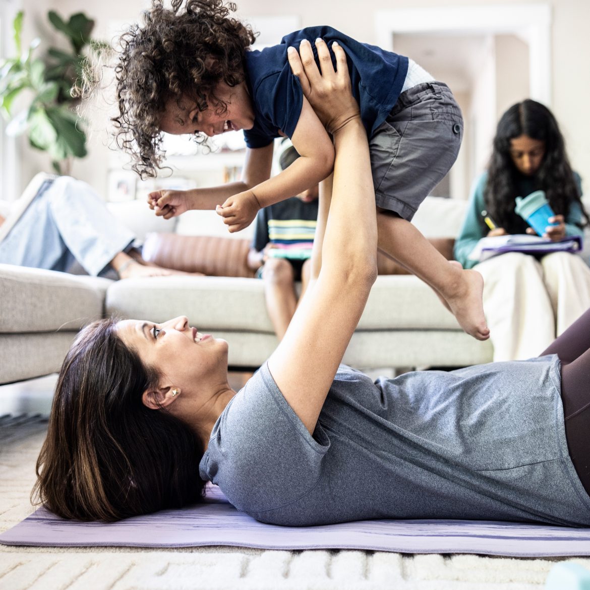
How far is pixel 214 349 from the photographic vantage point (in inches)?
40.8

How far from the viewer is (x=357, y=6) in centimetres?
473

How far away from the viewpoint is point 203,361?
1.02 meters

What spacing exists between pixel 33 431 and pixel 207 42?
1.32 meters

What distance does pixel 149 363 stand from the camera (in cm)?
100

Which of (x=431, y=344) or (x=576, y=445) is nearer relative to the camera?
(x=576, y=445)

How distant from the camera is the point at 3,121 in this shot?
14.5 ft

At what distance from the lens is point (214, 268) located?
2750 mm

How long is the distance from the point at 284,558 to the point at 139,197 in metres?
4.45

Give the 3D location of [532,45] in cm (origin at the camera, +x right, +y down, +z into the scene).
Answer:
(180, -189, 462)

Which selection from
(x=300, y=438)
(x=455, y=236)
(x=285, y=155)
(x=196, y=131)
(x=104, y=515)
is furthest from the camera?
(x=455, y=236)

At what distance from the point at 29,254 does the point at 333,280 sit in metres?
1.89

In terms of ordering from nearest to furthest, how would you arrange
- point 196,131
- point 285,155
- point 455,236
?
point 196,131
point 285,155
point 455,236

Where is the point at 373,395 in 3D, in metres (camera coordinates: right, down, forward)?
(0.13, 0.16, 0.99)

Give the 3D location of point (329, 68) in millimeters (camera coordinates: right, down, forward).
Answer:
(63, -416, 1124)

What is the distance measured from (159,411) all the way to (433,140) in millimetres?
744

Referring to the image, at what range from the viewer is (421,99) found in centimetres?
122

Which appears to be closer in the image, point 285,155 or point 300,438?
point 300,438

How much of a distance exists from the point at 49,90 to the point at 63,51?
0.66 meters

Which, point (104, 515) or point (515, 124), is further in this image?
point (515, 124)

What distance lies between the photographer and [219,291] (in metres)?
2.24

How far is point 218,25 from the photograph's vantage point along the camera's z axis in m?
1.15
